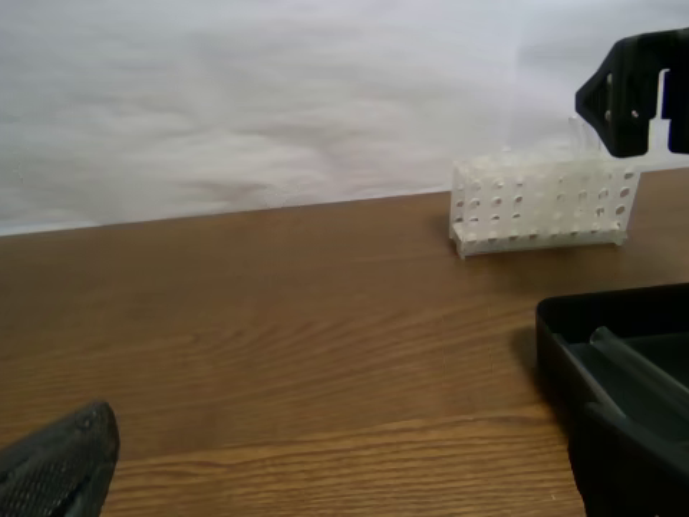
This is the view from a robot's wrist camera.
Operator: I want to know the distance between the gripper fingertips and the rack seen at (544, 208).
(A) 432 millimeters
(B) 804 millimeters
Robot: A
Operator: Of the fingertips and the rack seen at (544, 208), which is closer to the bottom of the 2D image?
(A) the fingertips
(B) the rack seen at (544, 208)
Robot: A
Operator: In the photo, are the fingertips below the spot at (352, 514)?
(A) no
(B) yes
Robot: A
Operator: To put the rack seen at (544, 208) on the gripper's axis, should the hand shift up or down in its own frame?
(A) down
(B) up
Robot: A
